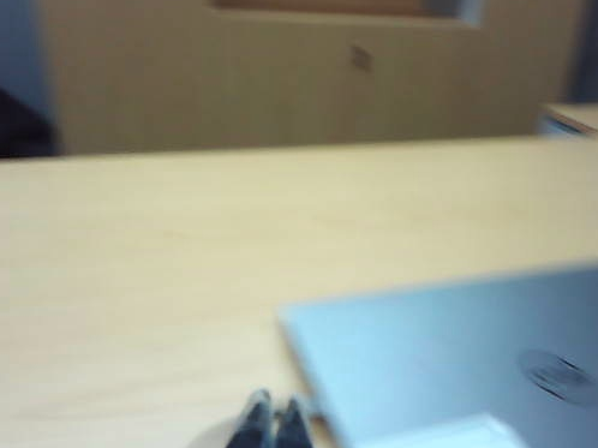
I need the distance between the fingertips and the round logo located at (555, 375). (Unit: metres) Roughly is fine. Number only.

0.32

